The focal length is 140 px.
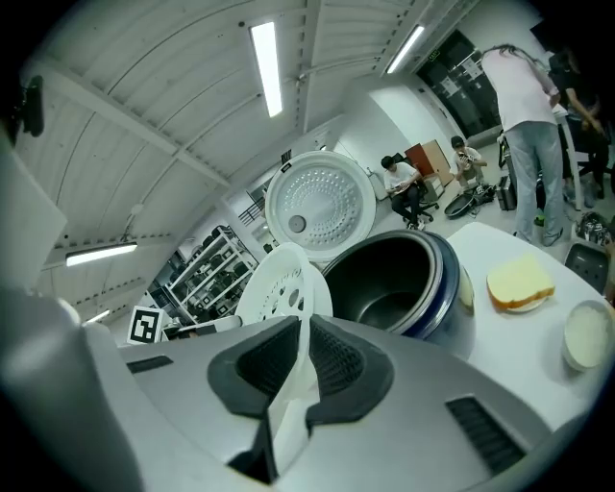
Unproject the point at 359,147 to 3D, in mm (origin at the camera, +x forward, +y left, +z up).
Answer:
(3179, -1402, 2442)

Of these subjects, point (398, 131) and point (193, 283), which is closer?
point (398, 131)

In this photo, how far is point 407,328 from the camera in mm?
111

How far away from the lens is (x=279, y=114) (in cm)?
204.3

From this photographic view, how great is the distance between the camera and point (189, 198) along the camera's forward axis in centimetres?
236.7

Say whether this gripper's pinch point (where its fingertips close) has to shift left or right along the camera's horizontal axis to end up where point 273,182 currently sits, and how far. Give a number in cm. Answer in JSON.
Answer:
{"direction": "left", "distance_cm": 7.1}

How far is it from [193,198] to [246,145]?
149.4cm

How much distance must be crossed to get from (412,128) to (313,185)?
3.416m

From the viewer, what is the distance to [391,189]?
196.5 centimetres

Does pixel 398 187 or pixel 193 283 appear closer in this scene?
pixel 398 187

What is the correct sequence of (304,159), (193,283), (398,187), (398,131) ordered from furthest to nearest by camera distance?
(193,283) → (398,131) → (398,187) → (304,159)

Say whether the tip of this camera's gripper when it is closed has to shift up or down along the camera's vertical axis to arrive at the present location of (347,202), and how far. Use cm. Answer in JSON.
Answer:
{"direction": "up", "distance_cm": 15.2}

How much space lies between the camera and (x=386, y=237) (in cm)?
25.6

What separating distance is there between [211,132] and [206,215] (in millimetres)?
1986

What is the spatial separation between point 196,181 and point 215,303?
2.494 metres

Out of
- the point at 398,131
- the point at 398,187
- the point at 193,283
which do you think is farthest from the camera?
the point at 193,283

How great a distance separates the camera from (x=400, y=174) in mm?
1822

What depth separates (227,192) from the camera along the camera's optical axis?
2.817 meters

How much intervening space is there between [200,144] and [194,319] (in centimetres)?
339.8

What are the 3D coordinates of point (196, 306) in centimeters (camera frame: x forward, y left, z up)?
(261.8, 237.7, -138.0)

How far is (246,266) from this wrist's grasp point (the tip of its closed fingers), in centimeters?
267.9

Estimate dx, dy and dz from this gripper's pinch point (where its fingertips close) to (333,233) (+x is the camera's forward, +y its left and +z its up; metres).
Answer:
(0.248, -0.079, 0.079)

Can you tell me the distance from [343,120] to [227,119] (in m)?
2.813

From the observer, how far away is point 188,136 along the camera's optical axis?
4.240 ft

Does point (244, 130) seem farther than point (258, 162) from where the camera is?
No

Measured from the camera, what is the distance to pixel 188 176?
1.893 metres

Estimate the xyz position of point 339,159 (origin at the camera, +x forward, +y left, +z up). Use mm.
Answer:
(303, -81, 195)
